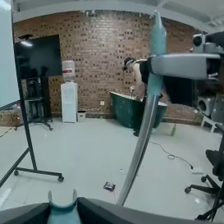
- Ranking the spot at pixel <54, 141> and the spot at pixel <95, 117> by distance from the camera, which comes out farther?
- the spot at pixel <95, 117>
- Which one is farther, camera-wise: the spot at pixel <126, 134> or the spot at pixel <79, 104>?
- the spot at pixel <79, 104>
- What depth would a depth sensor at the camera report for the spot at pixel <110, 69>, in metres?
- around 2.80m
- i need the depth for the spot at pixel <34, 58>
Measure in metres.
- around 1.81m
